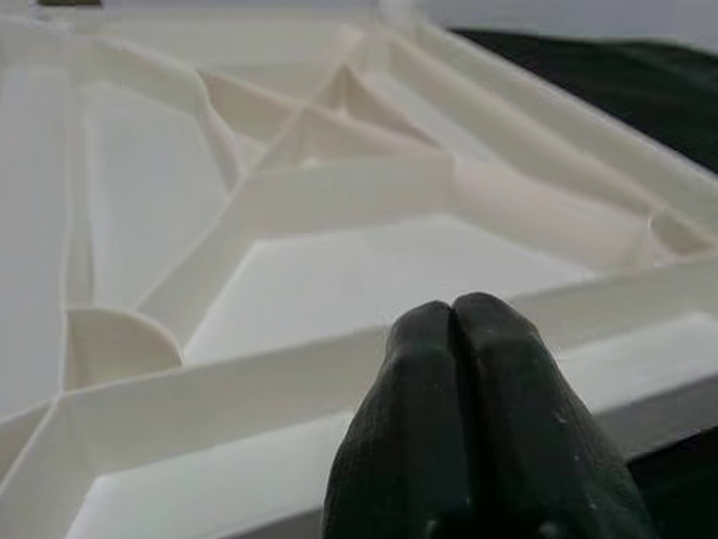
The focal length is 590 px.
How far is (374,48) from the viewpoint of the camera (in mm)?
456

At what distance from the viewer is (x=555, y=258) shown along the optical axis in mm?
251

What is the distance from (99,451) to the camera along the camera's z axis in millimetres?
150

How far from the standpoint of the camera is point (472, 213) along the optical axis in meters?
0.28

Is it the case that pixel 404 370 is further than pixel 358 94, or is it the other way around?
pixel 358 94

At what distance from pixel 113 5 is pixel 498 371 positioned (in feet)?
1.60

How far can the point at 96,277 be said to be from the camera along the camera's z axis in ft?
0.66

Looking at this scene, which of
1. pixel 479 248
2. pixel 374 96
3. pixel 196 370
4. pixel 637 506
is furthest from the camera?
pixel 374 96

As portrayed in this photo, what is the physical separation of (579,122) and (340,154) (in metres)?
0.13

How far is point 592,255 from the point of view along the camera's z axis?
9.62 inches

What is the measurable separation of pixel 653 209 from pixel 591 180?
0.123ft

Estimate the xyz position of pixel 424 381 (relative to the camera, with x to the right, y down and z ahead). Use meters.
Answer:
(0.008, 0.013, 0.068)

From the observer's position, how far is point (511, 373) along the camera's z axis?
6.7cm

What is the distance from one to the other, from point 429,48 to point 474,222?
23.8 cm

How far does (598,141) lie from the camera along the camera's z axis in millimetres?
300

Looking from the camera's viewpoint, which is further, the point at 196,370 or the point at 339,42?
the point at 339,42

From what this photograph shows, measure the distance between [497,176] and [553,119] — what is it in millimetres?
75

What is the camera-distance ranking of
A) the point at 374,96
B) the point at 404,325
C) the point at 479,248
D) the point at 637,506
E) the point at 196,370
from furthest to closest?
the point at 374,96 > the point at 479,248 > the point at 196,370 > the point at 404,325 > the point at 637,506

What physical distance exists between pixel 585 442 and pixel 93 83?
380 millimetres

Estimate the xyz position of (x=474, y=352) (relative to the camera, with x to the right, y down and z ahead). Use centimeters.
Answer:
(1.5, 1.1, 7.3)

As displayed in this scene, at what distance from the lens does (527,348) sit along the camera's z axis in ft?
0.23

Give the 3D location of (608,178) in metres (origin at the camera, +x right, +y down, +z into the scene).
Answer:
(0.119, -0.043, 0.275)

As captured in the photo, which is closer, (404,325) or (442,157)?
(404,325)
